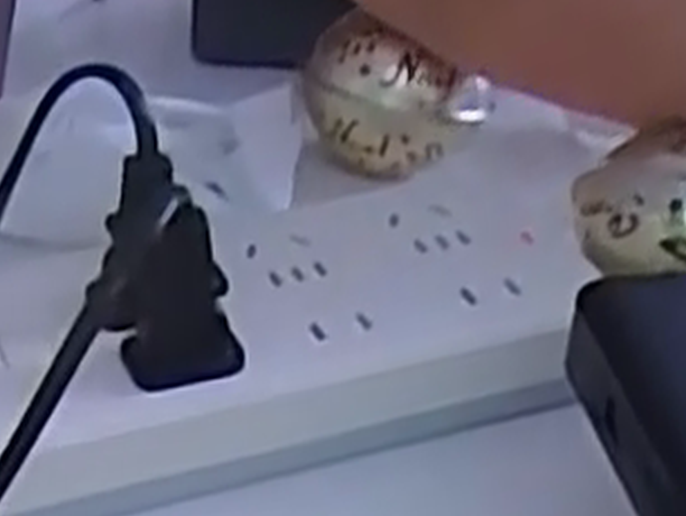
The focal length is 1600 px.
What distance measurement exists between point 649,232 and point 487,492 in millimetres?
79

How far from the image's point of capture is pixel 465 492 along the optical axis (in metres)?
0.418

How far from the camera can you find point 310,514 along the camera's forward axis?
40.1cm

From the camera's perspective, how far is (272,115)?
482 mm

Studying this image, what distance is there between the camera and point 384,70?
18.87 inches

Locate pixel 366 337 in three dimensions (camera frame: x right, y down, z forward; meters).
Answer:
(0.006, 0.019, 0.391)

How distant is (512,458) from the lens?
0.419 metres

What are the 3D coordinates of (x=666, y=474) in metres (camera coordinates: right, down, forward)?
(0.059, 0.040, 0.302)

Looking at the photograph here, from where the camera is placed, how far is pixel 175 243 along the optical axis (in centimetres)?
35.3

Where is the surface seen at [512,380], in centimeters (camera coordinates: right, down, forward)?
(4.2, 3.0, 40.6)

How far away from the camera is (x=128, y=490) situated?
369 mm

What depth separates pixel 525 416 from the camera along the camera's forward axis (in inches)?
16.29

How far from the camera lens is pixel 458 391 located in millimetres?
400

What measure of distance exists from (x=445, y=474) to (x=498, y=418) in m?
0.020

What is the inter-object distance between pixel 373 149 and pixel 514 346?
0.353ft

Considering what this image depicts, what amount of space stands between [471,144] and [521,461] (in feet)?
0.390
